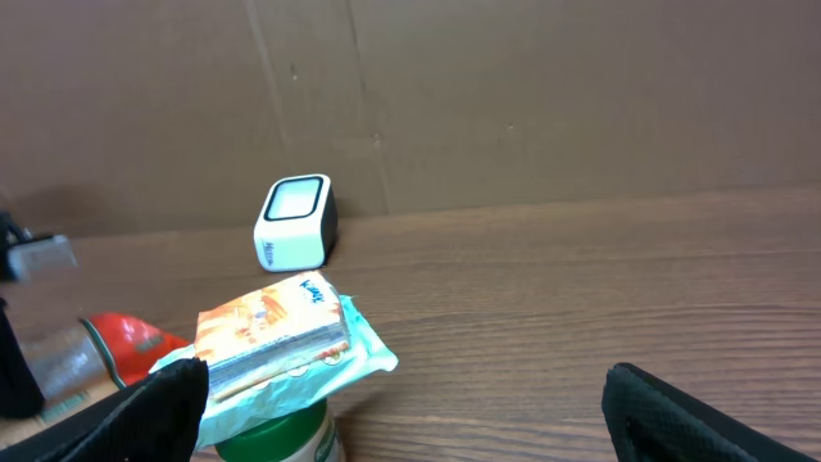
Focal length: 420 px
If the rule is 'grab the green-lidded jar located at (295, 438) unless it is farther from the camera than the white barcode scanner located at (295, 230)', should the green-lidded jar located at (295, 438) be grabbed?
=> Yes.
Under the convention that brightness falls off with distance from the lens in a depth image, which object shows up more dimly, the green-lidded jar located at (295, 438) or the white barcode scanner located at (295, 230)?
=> The white barcode scanner.
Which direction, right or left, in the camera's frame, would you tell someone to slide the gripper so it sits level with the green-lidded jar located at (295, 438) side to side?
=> Left.
